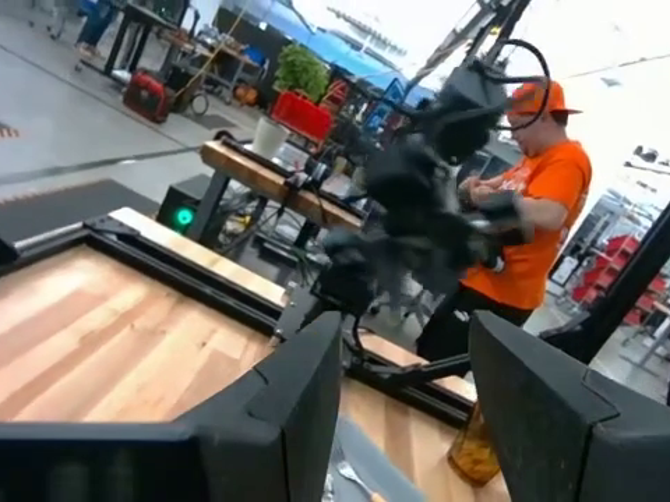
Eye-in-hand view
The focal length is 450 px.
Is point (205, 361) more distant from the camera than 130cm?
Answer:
Nope.
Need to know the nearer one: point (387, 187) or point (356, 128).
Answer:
Point (387, 187).
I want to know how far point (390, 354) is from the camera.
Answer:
81.2cm.
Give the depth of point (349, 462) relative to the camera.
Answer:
52.5cm.
